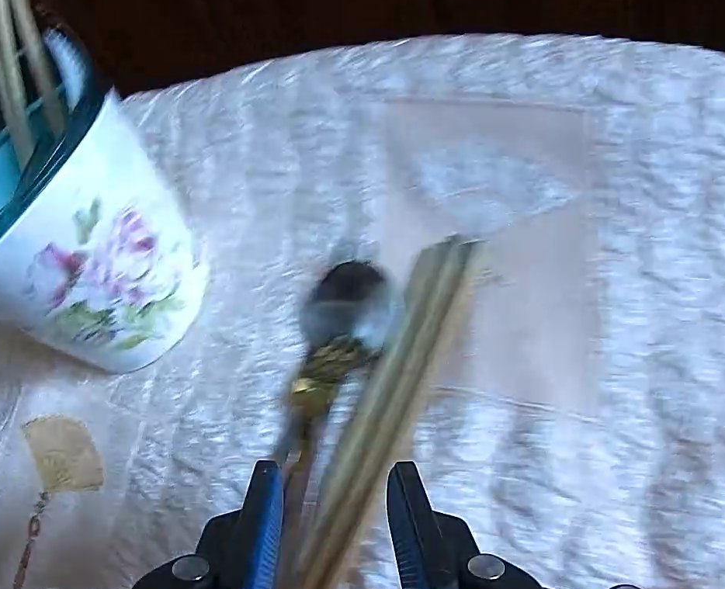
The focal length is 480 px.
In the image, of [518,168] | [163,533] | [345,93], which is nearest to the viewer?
[163,533]

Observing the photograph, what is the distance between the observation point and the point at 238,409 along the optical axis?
19.0cm

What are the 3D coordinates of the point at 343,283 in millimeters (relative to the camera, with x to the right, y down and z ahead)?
(-8, -4, 193)

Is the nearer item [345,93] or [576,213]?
[576,213]

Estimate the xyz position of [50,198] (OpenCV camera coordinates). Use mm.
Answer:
(-107, -37, 140)

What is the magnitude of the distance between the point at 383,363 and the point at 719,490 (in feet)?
0.45

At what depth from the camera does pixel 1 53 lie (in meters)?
0.17

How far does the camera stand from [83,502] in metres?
0.18

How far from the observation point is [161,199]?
0.20 meters

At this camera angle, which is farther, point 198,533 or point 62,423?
point 62,423

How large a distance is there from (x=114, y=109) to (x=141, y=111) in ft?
0.45

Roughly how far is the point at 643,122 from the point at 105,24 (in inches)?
40.06

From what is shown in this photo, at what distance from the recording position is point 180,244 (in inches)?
8.59

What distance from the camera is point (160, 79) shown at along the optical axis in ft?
2.98

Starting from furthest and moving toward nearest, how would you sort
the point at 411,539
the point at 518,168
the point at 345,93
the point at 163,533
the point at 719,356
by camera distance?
the point at 345,93
the point at 518,168
the point at 163,533
the point at 719,356
the point at 411,539

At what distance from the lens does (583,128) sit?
0.604 feet

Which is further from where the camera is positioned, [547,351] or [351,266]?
[351,266]

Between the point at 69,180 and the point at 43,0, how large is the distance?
1.00m

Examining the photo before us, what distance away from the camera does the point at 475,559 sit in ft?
0.26

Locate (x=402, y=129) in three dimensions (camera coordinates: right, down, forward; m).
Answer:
(0.020, -0.078, 0.217)

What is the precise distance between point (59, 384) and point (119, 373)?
4.7cm

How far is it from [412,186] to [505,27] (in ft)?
2.16

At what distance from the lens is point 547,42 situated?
19.3cm
